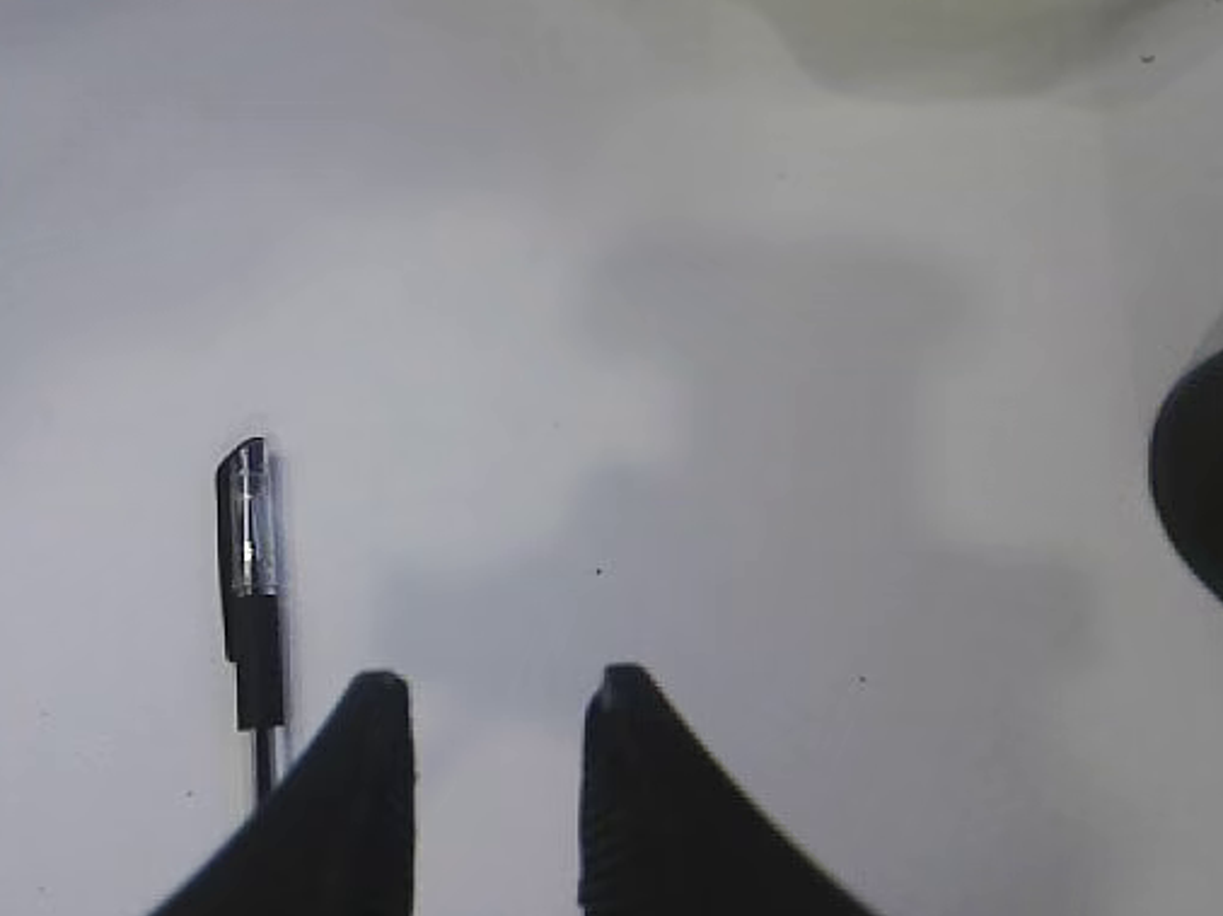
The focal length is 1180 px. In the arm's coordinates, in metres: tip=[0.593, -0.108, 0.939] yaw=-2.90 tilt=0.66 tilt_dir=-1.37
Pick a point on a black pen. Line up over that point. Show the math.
Black pen: at (245, 477)
Spot straight below the gripper: (459, 722)
Gap right in the image ≈ -0.052 m
Gap up in the image ≈ 0.058 m
Image right, in the arm's axes = (cos(yaw), sin(yaw)) = (cos(-2.90), sin(-2.90)) = (-0.971, -0.239)
Image up, in the arm's axes = (-sin(yaw), cos(yaw)) = (0.239, -0.971)
Move = gap right · image right + gap up · image up = -0.052 · (-0.971, -0.239) + 0.058 · (0.239, -0.971) = (0.064, -0.044) m
Goal = tip + move = (0.593, -0.108) + (0.064, -0.044) = (0.657, -0.152) m
Distance to move = √(0.064² + (-0.044)²) = 0.078 m
Lined up before the move (within 0.02 m)? 0.078 ≥ 0.02, so no
